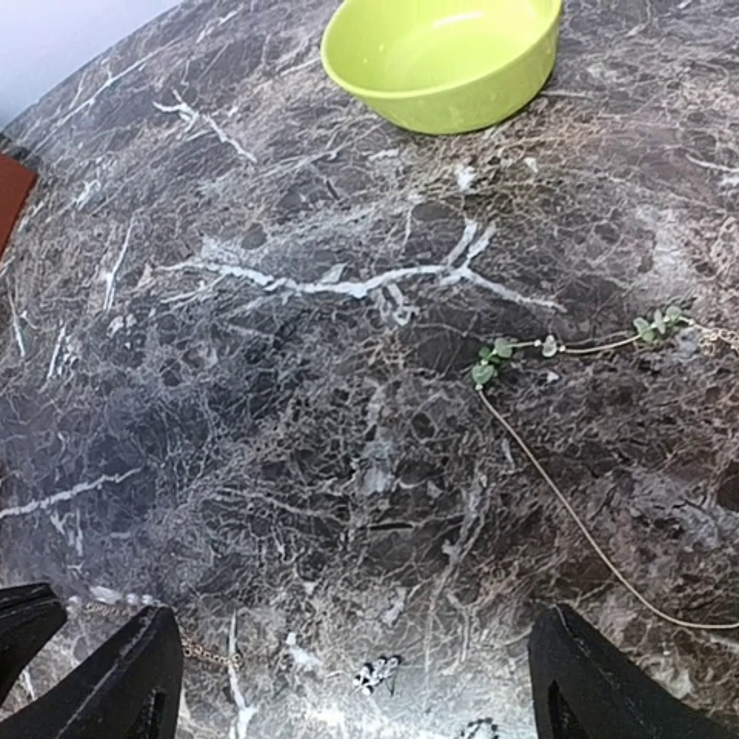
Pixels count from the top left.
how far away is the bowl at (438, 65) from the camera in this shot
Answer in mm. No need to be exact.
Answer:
235 millimeters
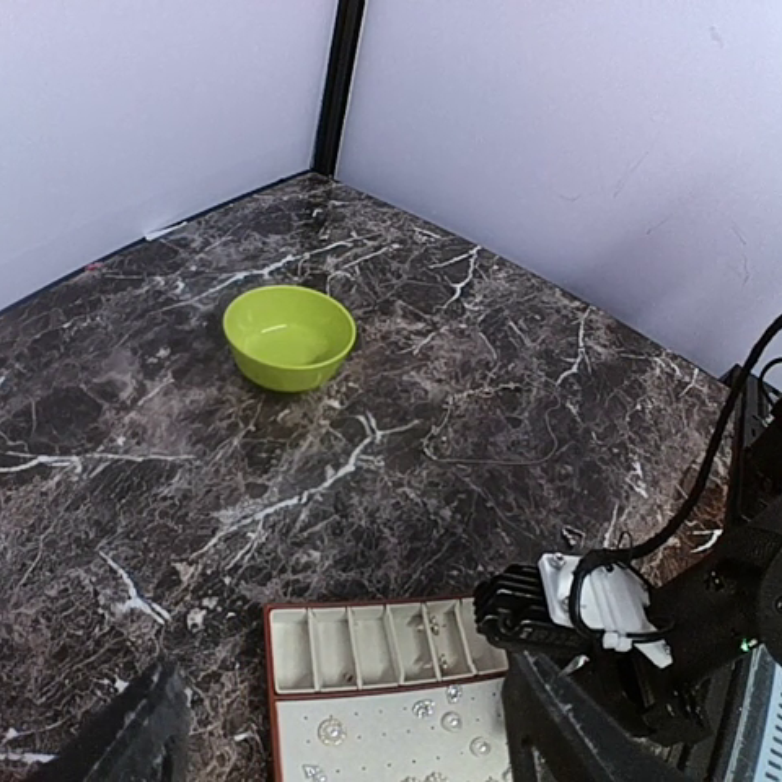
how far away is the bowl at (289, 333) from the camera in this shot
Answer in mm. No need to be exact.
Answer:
520 millimeters
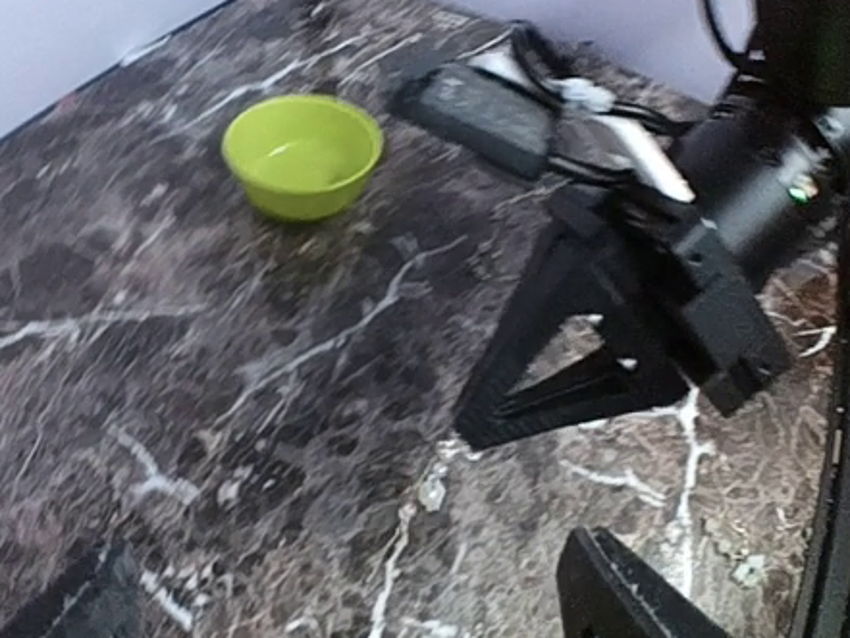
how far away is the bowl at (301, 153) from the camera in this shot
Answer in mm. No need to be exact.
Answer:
524 millimeters
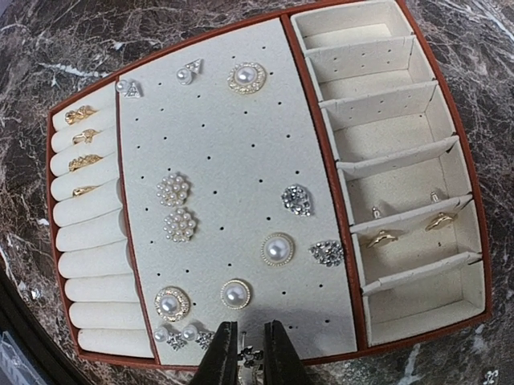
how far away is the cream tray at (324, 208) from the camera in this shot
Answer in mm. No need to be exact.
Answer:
98 millimeters
